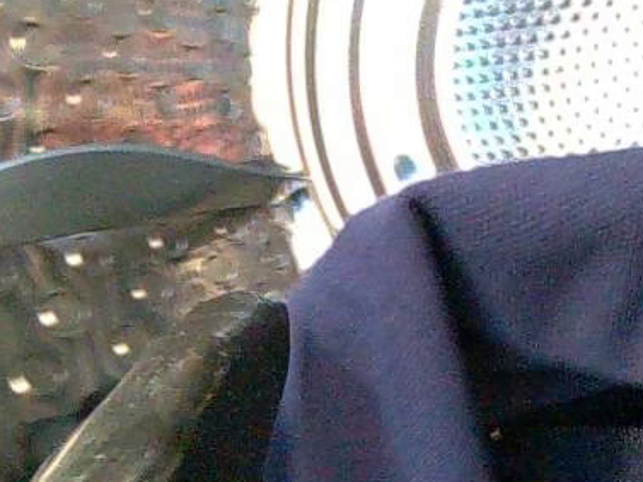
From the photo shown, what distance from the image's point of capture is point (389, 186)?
56.7cm

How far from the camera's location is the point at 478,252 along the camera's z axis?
0.302 feet

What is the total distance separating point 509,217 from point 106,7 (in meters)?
0.386

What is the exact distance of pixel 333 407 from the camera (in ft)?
0.324

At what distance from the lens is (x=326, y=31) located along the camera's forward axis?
552 millimetres

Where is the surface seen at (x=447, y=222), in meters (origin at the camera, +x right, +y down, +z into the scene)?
(0.018, -0.003, 0.095)

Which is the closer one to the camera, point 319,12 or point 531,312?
point 531,312

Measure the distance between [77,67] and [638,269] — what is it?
1.237 feet

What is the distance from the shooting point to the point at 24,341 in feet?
1.173

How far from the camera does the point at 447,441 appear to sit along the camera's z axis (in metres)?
0.092

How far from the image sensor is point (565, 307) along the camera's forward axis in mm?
90

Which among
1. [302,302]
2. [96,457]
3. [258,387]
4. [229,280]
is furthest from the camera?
[229,280]

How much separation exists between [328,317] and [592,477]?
4.6 cm

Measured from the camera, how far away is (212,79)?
520mm

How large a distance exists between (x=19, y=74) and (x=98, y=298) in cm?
12.7

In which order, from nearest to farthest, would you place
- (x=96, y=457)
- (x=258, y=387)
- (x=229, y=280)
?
(x=96, y=457) < (x=258, y=387) < (x=229, y=280)

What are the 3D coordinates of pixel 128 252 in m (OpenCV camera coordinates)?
(-0.118, 0.008, 0.444)

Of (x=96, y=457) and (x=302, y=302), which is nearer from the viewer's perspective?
(x=96, y=457)

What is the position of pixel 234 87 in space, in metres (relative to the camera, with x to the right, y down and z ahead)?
(-0.064, -0.116, 0.541)

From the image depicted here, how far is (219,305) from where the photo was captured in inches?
3.58

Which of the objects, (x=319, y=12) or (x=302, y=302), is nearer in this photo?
(x=302, y=302)

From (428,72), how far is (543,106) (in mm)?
95
